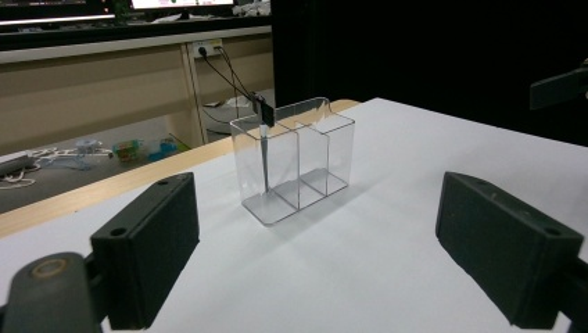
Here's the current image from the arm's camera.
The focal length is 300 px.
How much deeper does the spot at pixel (194, 151) sit in the image than the spot at pixel (214, 257) (cm)? Return JSON.
Answer:
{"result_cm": 23.7}
Distance between the spot at pixel (529, 303) and the spot at pixel (549, 292) please
Answer in cm. Return JSON.
Answer:
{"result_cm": 0.5}
closer one? the spot at pixel (107, 240) / the spot at pixel (402, 115)
Return JSON.
Answer:
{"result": "spot at pixel (107, 240)"}
How far off is the spot at pixel (486, 276) from whoever took this picture (cm)? Return JSON.
Answer:
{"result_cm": 7.8}
